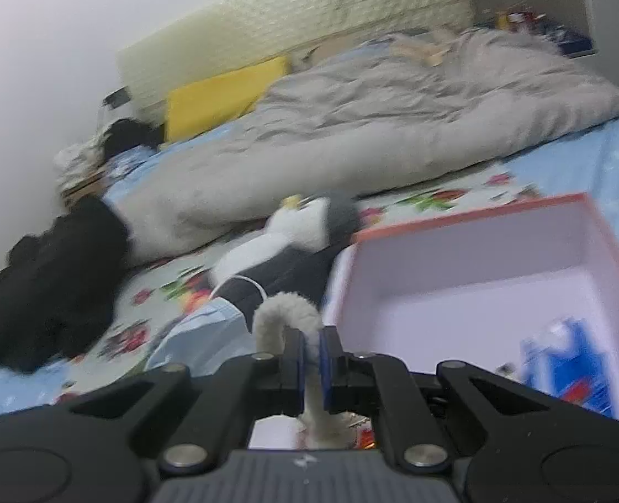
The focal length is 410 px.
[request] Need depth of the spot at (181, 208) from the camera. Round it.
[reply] approximately 3 feet
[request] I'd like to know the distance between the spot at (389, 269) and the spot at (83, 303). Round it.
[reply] approximately 2 feet
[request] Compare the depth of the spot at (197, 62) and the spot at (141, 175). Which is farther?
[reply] the spot at (197, 62)
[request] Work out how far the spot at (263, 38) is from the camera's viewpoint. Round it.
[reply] approximately 6 feet
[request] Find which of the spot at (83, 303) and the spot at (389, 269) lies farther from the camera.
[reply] the spot at (83, 303)
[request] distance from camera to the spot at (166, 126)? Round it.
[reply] approximately 6 feet
